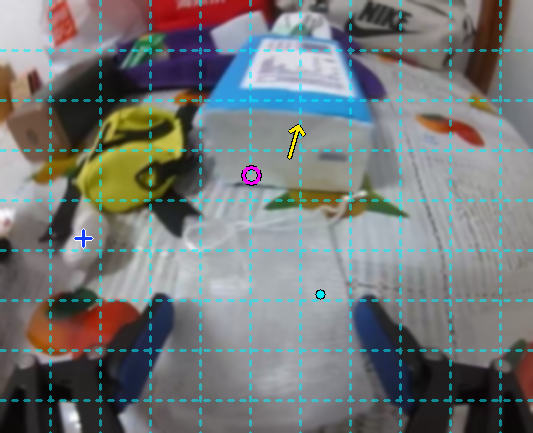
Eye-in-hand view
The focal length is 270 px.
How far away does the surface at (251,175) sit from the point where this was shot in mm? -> 162
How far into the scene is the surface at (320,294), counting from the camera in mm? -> 121
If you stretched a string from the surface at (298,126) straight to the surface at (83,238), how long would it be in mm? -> 127
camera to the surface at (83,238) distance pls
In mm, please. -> 118
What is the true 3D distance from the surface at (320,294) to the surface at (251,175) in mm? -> 81
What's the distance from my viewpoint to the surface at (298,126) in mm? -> 131
